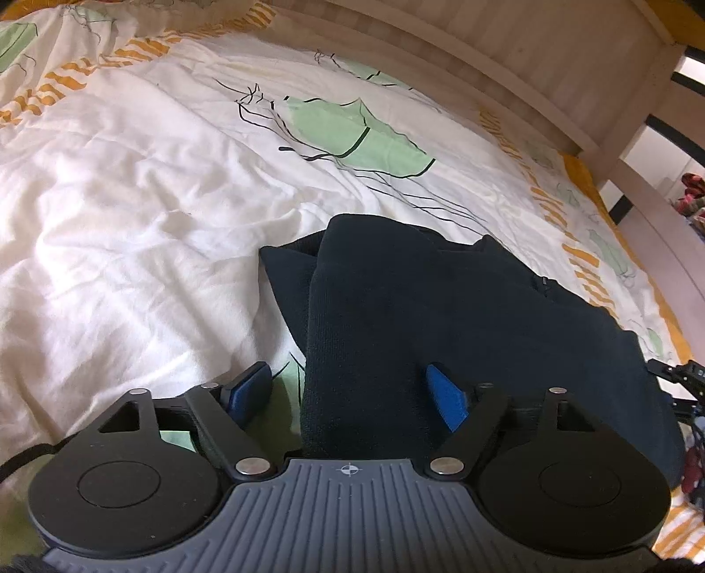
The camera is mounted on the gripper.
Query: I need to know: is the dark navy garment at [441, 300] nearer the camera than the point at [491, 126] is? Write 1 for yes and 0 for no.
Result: 1
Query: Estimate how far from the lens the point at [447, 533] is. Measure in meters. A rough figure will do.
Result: That's 0.04 m.
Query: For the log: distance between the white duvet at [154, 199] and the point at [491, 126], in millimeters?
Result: approx 1001 mm
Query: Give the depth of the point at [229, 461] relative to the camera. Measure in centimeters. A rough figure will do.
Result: Looks like 6 cm.
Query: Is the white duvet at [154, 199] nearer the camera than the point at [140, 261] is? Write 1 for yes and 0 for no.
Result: 0
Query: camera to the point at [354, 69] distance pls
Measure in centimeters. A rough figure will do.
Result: Looks like 65 cm.
